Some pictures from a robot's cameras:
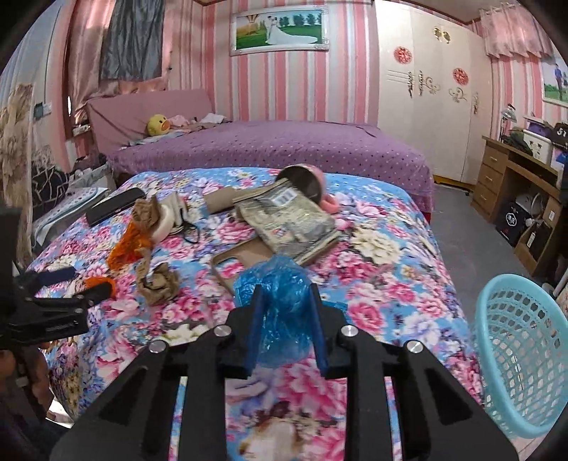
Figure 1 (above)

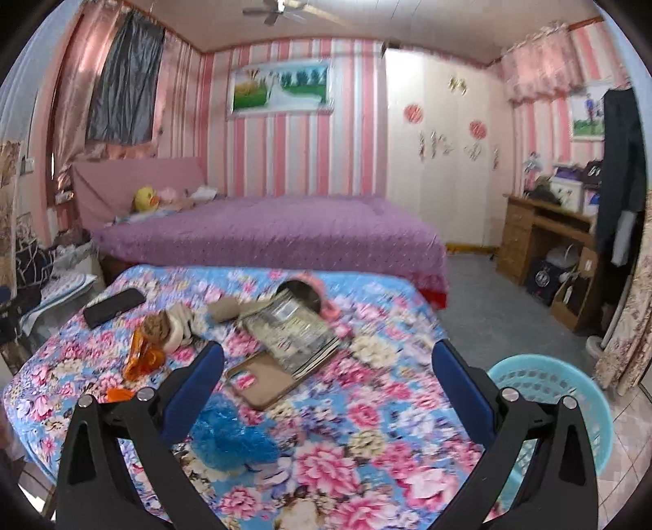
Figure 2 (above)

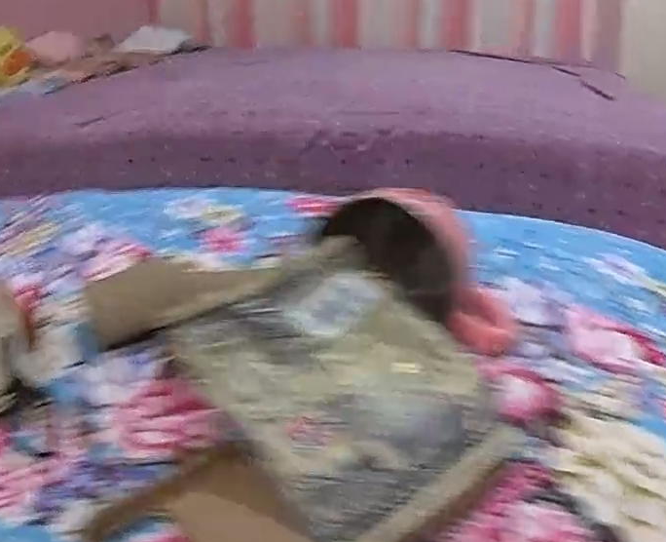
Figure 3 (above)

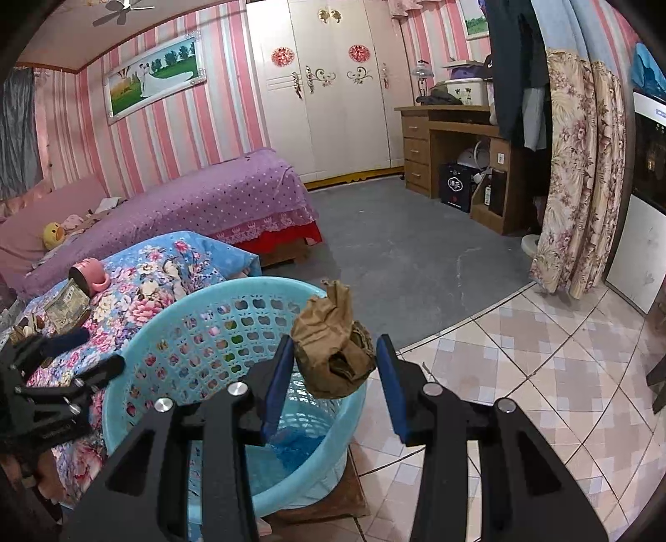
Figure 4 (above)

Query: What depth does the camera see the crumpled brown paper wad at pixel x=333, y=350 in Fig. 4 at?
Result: around 10.7 cm
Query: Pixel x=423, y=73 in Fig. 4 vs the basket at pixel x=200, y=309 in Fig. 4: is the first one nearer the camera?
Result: nope
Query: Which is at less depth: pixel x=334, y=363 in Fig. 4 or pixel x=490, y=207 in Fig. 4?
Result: pixel x=334, y=363 in Fig. 4
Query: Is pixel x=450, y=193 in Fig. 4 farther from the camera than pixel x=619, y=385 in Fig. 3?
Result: yep
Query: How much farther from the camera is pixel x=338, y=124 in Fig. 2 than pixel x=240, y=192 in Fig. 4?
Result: 165.1 cm
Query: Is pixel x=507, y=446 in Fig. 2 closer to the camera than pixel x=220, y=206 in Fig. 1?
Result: yep
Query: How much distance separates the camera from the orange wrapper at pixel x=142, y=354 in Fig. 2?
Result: around 26.0 cm
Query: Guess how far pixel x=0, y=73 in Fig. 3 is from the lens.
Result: around 169.1 cm
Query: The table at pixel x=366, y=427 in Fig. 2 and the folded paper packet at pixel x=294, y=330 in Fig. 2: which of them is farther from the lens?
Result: the folded paper packet
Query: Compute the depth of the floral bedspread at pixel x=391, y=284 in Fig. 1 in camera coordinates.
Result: around 21.1 cm
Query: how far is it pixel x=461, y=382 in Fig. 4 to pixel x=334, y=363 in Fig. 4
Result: around 68.2 cm
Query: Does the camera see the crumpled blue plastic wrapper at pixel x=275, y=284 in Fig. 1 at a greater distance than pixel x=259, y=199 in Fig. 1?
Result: nope
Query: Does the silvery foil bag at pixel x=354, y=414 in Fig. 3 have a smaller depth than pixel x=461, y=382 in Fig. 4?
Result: yep
